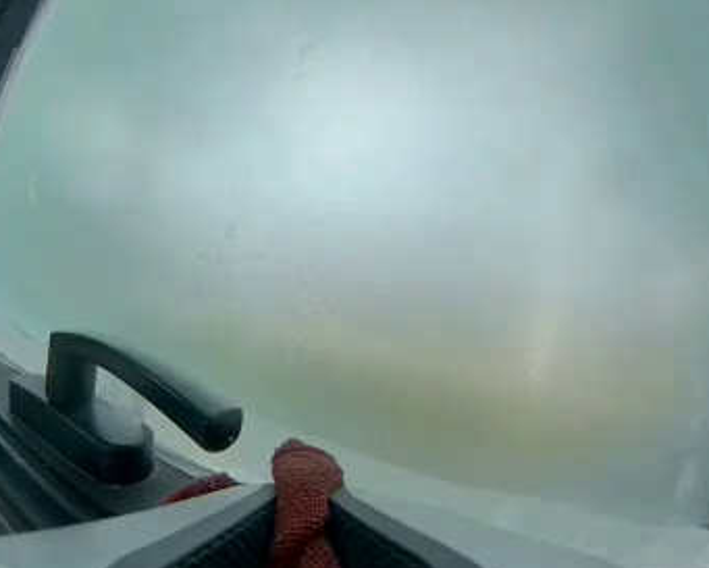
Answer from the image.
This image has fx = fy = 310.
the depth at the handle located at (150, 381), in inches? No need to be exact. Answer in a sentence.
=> Measured from the camera, the handle located at (150, 381) is 3 in away.
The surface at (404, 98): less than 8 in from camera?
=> Yep
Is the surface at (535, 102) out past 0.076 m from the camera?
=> Yep
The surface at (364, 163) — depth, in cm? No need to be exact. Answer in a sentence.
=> From the lens, the surface at (364, 163) is about 13 cm away.
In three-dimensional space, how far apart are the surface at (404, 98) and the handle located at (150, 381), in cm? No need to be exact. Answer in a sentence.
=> The surface at (404, 98) and the handle located at (150, 381) are 15 cm apart.
